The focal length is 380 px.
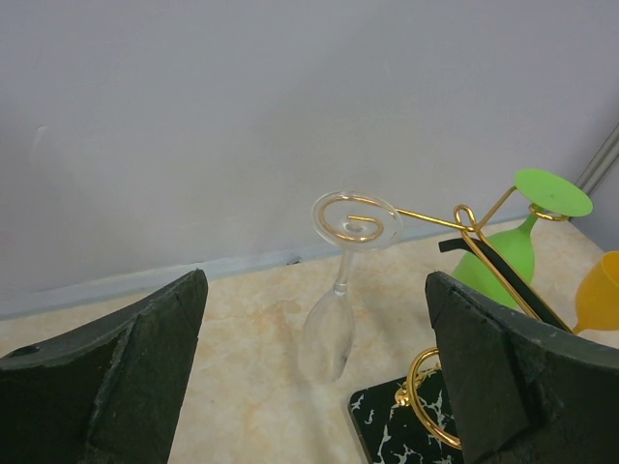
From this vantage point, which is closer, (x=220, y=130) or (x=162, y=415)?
(x=162, y=415)

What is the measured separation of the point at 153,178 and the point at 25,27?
0.193 m

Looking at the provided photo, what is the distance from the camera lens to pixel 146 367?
0.098 meters

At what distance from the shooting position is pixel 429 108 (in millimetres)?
553

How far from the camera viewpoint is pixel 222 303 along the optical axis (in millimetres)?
564

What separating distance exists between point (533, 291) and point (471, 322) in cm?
20.3

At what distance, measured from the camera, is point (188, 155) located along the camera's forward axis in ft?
1.558

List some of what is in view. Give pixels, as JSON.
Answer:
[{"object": "clear glass", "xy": [329, 330]}]

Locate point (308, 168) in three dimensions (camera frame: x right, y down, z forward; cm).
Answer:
(-1.0, -9.4, 55.5)

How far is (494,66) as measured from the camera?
537 millimetres

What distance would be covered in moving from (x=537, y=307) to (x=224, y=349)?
0.388 metres

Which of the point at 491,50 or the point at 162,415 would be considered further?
the point at 491,50

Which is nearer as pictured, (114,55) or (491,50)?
(114,55)

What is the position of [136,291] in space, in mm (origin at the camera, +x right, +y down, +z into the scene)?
(-268, 89, 566)

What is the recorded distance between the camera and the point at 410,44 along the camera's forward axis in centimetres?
47.2

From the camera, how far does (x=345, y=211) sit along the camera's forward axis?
0.983ft

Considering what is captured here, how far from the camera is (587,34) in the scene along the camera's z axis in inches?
21.78

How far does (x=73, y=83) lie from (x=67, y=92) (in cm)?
1.1
